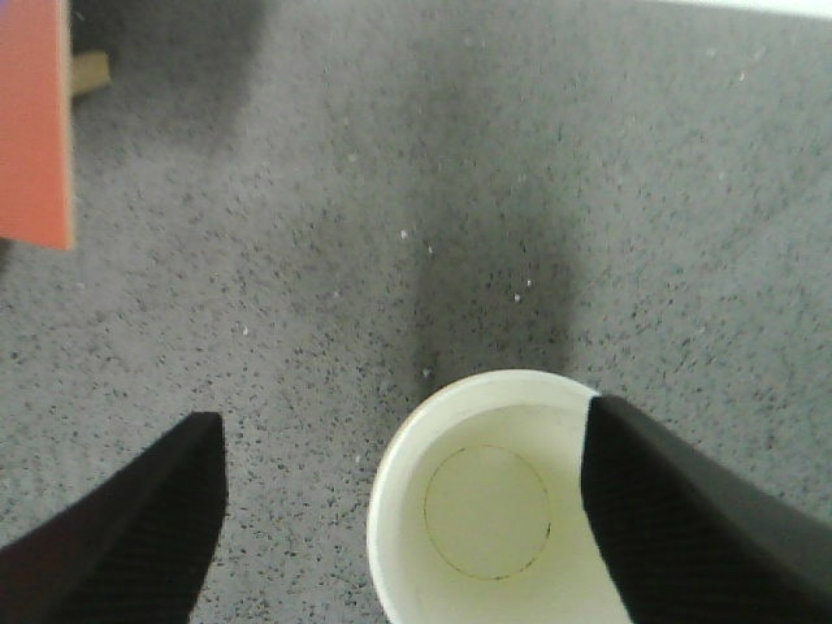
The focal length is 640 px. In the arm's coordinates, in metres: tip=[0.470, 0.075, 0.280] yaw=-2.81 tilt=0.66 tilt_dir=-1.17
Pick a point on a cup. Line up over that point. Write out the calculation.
Cup: pixel (481, 538)
Going straight down, the gripper lands at: (410, 456)
Gap right in the image ≈ 0.031 m
Gap up in the image ≈ -0.033 m
Image right, in the arm's axes = (cos(yaw), sin(yaw)) = (cos(-2.81), sin(-2.81)) = (-0.946, -0.326)
Image up, in the arm's axes = (-sin(yaw), cos(yaw)) = (0.326, -0.946)
Move = gap right · image right + gap up · image up = 0.031 · (-0.946, -0.326) + (-0.033) · (0.326, -0.946) = (-0.040, 0.021) m
Target = tip + move = (0.470, 0.075) + (-0.040, 0.021) = (0.430, 0.096) m
Length of the move = √((-0.040)² + 0.021²) = 0.045 m
Lined up before moving (within 0.02 m)? 0.045 ≥ 0.02, so no
